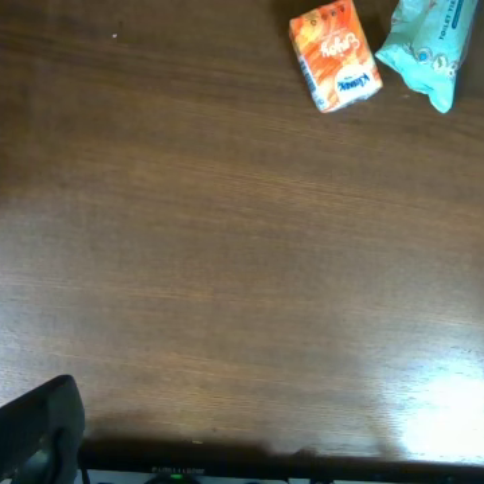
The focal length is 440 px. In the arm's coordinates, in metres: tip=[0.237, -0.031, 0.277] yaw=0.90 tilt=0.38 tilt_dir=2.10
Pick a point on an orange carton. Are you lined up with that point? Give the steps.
Orange carton: pixel (328, 38)
Going straight down, the gripper lands at: (250, 247)
Error right in the picture: about 0.059 m
Error up in the picture: about 0.168 m
Picture right, in the arm's axes = (cos(yaw), sin(yaw)) = (cos(0.90), sin(0.90)) = (0.622, 0.783)
Picture up, in the arm's axes = (-sin(yaw), cos(yaw)) = (-0.783, 0.622)
Move = error right * picture right + error up * picture up = 0.059 * (0.622, 0.783) + 0.168 * (-0.783, 0.622) = (-0.095, 0.151) m
Goal = tip + move = (0.237, -0.031) + (-0.095, 0.151) = (0.142, 0.120) m
Distance to move = sqrt((-0.095)^2 + 0.151^2) = 0.178 m
Lined up (within 0.02 m)? 0.178 >= 0.02, so no
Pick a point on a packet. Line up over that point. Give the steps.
Packet: pixel (424, 51)
Going straight down, the gripper lands at: (250, 247)
Error right in the picture: about 0.131 m
Error up in the picture: about 0.158 m
Picture right, in the arm's axes = (cos(yaw), sin(yaw)) = (cos(0.90), sin(0.90)) = (0.622, 0.783)
Picture up, in the arm's axes = (-sin(yaw), cos(yaw)) = (-0.783, 0.622)
Move = error right * picture right + error up * picture up = 0.131 * (0.622, 0.783) + 0.158 * (-0.783, 0.622) = (-0.042, 0.201) m
Goal = tip + move = (0.237, -0.031) + (-0.042, 0.201) = (0.195, 0.170) m
Distance to move = sqrt((-0.042)^2 + 0.201^2) = 0.205 m
Lined up before moving (within 0.02 m)? 0.205 >= 0.02, so no
